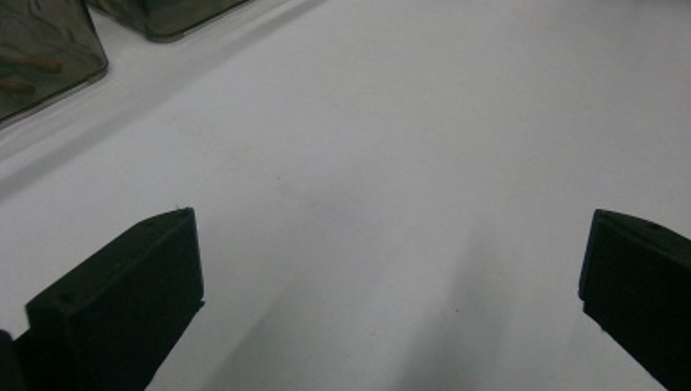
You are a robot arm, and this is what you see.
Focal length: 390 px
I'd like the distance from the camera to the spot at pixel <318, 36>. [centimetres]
Approximately 22.0 cm
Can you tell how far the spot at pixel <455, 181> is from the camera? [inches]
Approximately 6.6 in
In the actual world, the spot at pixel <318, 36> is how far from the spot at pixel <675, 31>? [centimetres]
Approximately 27.3 cm
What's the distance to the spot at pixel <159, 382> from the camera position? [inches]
Approximately 4.2 in
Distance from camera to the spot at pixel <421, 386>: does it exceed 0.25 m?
No
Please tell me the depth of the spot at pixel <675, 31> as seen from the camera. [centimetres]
Approximately 28.6 cm
